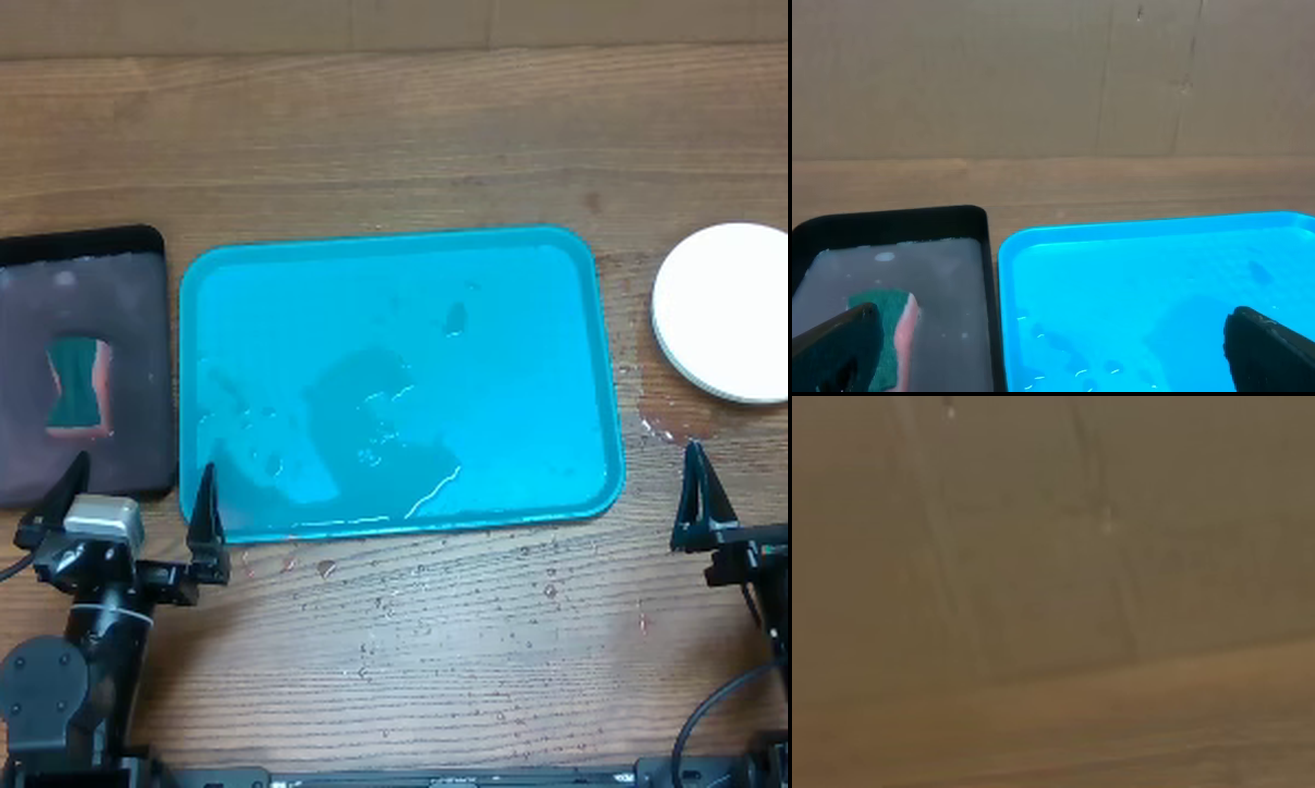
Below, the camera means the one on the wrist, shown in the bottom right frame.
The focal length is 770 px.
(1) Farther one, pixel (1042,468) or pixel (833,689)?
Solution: Pixel (833,689).
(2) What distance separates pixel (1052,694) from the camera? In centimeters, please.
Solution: 63.5 cm.
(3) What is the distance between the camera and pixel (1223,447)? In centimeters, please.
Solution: 57.1 cm.
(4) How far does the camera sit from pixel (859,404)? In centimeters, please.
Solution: 65.7 cm.
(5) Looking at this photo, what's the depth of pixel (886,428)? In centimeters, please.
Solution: 65.6 cm.
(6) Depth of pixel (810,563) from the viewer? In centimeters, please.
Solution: 71.9 cm.
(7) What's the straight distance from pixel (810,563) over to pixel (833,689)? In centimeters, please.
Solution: 12.1 cm.
